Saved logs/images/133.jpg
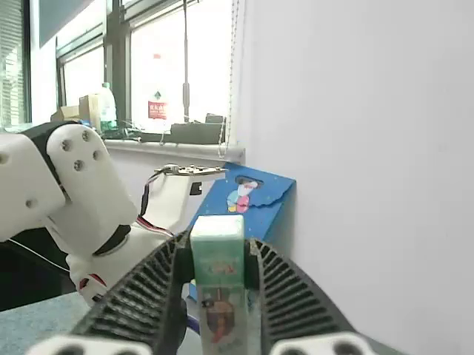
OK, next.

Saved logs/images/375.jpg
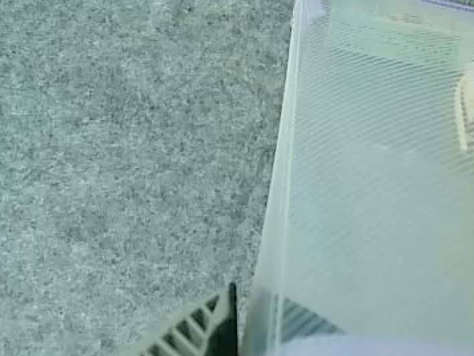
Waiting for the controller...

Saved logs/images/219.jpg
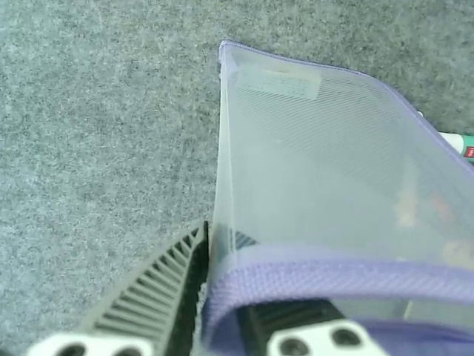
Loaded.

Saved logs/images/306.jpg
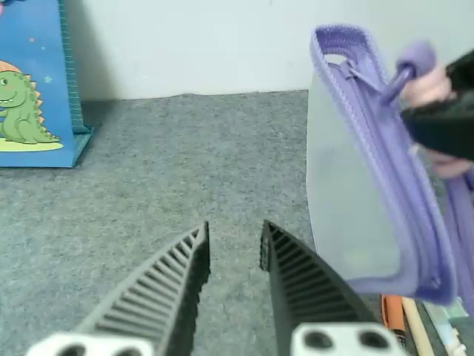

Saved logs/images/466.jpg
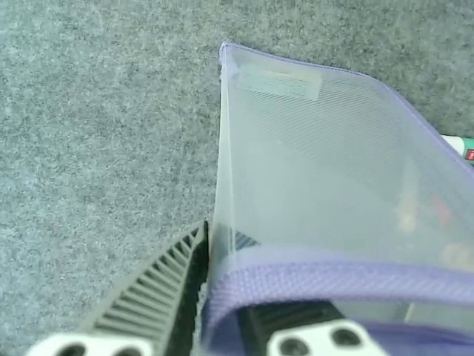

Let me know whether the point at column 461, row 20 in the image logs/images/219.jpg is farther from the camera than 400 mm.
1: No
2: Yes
1
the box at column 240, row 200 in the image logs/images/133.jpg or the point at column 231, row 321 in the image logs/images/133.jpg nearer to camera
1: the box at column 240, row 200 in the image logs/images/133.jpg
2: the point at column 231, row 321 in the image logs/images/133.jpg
2
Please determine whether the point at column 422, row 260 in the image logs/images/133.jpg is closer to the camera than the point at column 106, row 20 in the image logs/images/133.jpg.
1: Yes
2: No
1
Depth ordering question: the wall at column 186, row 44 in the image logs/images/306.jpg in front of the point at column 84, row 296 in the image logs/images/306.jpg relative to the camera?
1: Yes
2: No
2
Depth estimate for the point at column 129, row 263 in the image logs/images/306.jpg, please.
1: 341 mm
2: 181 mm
1
